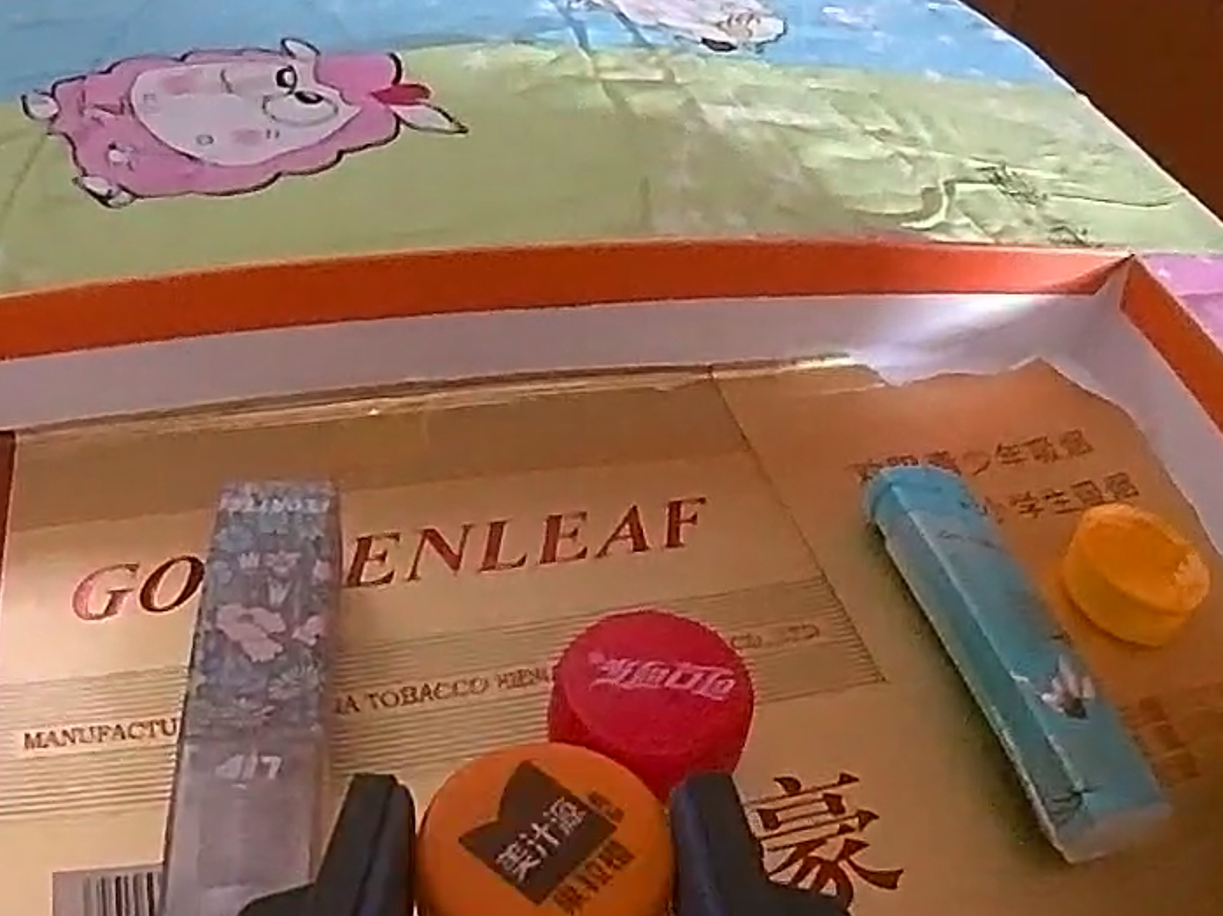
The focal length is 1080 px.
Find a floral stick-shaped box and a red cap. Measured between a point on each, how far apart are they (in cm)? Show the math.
Floral stick-shaped box: pixel (256, 689), depth ~ 13.8 cm
Red cap: pixel (650, 701), depth ~ 15.3 cm
Difference across the image ~ 5.3 cm
Depth difference = 15.3 - 13.8 = 1.5 cm
Total distance = sqrt(difference across the image**2 + depth difference**2) = sqrt(5.3**2 + 1.5**2) = 5.5 cm
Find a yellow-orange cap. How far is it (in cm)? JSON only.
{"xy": [1138, 575], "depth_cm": 18.8}
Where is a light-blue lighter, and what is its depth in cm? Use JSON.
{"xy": [1015, 662], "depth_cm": 16.5}
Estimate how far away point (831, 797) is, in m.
0.16
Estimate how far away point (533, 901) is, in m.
0.11
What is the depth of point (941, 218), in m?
0.30
